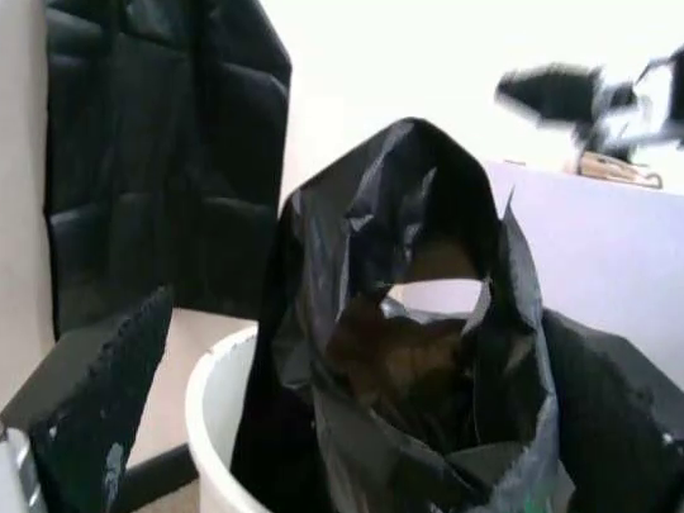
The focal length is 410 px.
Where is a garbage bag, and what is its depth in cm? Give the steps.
Pixel: (166, 137)
Edges: (47, 164), (281, 163)
Apparent span = sqrt((281 - 47)^2 + (164 - 163)^2) = 234 px
Actual span: about 25.7 cm
Depth = focal length * actual span / apparent span = 410 * 25.7 / 234 = 45.0 cm
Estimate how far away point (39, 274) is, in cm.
42.1
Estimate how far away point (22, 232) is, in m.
0.401
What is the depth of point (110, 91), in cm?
36.9
